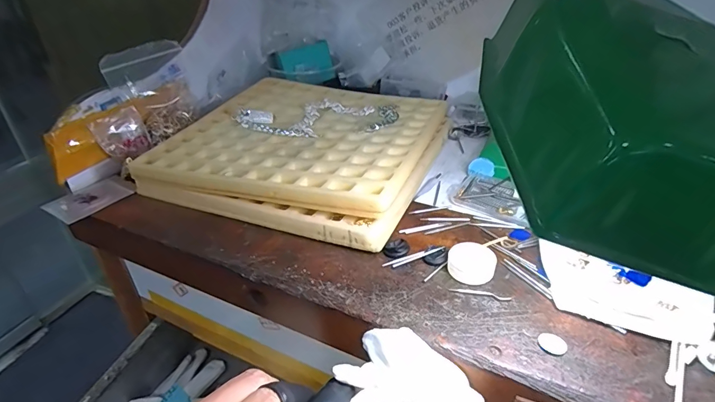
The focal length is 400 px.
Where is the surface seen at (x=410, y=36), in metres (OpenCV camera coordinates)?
(0.075, -0.235, 0.573)

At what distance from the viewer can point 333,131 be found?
0.434 meters

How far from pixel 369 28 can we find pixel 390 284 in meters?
0.440

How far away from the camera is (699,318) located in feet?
0.773

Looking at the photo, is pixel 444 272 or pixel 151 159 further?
pixel 151 159

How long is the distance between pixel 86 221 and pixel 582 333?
410 millimetres

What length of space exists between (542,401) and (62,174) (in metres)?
0.460

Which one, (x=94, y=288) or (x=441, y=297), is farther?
(x=94, y=288)

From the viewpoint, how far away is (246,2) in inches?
21.40

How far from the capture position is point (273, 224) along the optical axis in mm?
341

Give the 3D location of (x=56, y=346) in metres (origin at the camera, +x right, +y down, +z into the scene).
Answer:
(-1.040, 0.502, 1.381)

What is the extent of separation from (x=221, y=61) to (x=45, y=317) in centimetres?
148.7

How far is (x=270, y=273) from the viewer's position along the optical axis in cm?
29.5

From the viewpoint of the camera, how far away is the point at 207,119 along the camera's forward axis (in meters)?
0.470

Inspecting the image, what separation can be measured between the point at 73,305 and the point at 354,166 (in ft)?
5.459

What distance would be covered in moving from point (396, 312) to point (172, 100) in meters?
0.364

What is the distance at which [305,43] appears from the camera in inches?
22.26

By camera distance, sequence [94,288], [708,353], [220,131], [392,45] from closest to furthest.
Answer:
[708,353], [220,131], [392,45], [94,288]

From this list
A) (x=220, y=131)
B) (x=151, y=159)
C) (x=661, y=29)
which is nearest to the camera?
(x=661, y=29)

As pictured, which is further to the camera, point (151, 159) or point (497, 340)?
point (151, 159)

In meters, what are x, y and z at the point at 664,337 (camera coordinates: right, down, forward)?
(0.177, 0.079, 0.232)

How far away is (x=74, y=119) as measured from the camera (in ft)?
1.280

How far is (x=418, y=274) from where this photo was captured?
0.946ft
